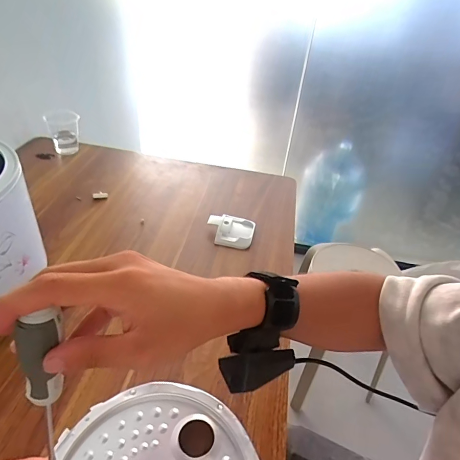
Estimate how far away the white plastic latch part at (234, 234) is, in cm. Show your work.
Edges: (207, 223), (254, 233)
Actual size ≈ 8.0 cm
Size in the image = √((254 − 207)² + (233 − 223)²) = 48 px
Focal length ≈ 360 px
Depth = focal length × actual size ÷ size in the image = 360 × 8.0 ÷ 48 = 60.0 cm
